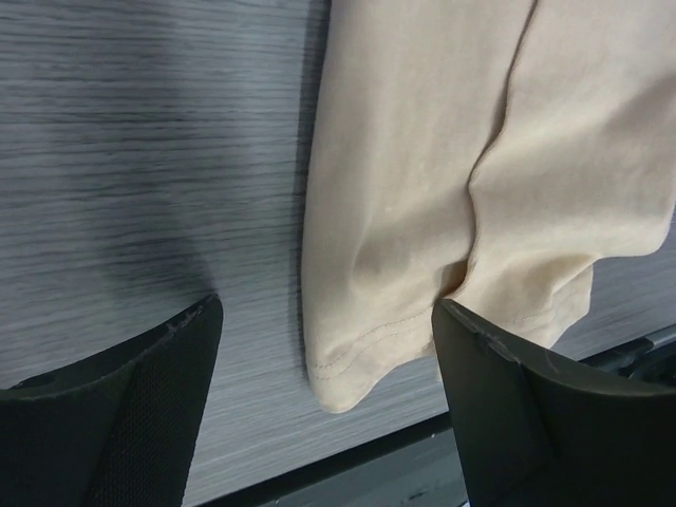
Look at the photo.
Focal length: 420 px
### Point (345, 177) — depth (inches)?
5.8

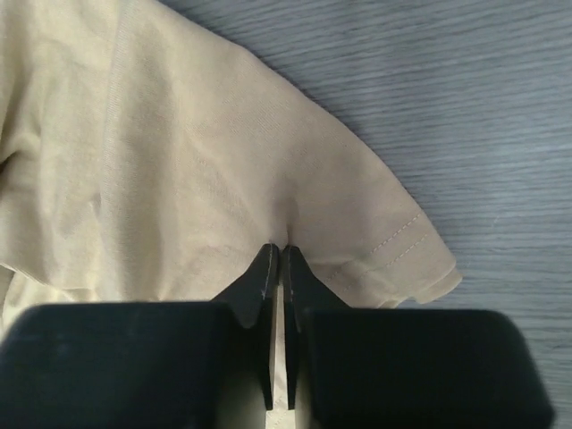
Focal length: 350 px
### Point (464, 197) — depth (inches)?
4.9

